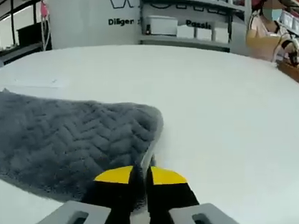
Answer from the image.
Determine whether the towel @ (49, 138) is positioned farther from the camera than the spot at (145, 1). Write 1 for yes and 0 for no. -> 0
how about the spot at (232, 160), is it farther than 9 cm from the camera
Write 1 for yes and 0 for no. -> 1
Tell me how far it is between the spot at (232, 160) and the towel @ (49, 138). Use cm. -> 21.8
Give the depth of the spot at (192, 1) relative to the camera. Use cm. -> 148.8
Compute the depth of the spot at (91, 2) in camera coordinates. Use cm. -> 193.7
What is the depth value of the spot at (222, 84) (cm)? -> 34.6
